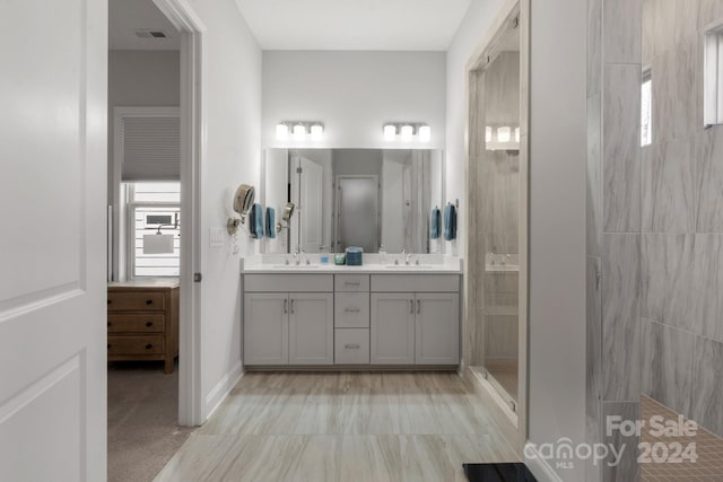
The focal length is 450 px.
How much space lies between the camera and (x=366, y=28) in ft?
12.2

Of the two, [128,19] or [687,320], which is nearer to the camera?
[687,320]

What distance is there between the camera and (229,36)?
10.3 feet

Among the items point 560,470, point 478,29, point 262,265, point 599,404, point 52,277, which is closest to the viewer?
point 52,277

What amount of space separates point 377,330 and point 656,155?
2264 millimetres

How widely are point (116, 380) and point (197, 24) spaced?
258 cm

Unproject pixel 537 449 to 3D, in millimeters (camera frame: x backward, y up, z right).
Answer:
(-2035, -949, 798)

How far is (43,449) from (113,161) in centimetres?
343

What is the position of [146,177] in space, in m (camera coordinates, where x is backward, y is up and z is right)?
(-4.05, 0.57, -1.95)

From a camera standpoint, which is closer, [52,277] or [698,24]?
[52,277]

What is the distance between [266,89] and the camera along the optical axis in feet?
13.6

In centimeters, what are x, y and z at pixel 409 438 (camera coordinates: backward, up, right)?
(-244, -107, 26)

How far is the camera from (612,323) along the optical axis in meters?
1.50

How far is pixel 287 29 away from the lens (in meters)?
3.73

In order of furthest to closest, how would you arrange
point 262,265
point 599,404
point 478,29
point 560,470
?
point 262,265, point 478,29, point 560,470, point 599,404

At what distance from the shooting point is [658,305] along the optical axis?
2.80 meters

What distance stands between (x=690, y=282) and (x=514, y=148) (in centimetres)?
126

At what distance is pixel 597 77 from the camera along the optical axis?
1543mm

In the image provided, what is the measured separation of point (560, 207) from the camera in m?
1.81

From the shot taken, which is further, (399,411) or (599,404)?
(399,411)

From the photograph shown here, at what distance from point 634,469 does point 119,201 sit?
13.6ft

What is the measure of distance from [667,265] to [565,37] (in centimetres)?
171

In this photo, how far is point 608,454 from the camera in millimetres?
1488
